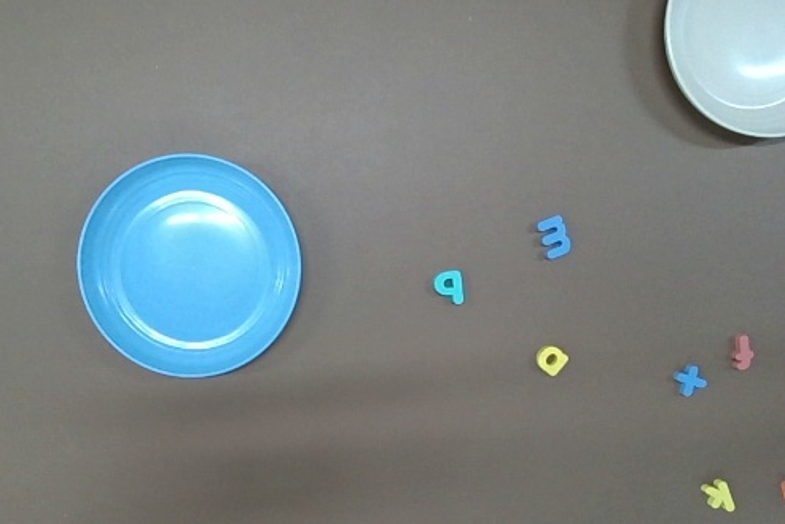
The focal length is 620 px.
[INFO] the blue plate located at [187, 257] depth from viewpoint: 560mm.
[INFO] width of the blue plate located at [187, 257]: 196mm.
